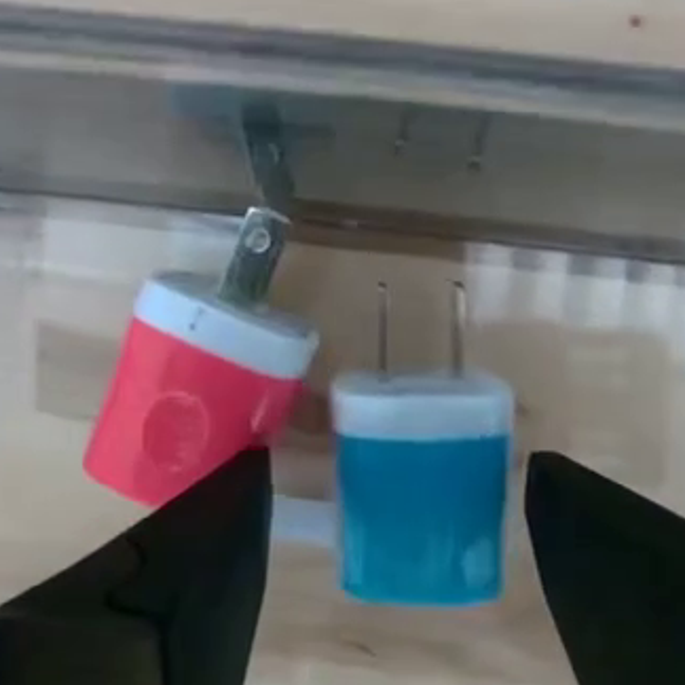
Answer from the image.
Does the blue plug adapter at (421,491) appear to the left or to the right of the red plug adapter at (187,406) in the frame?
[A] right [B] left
[A]
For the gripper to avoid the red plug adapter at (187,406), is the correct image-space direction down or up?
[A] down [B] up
[A]
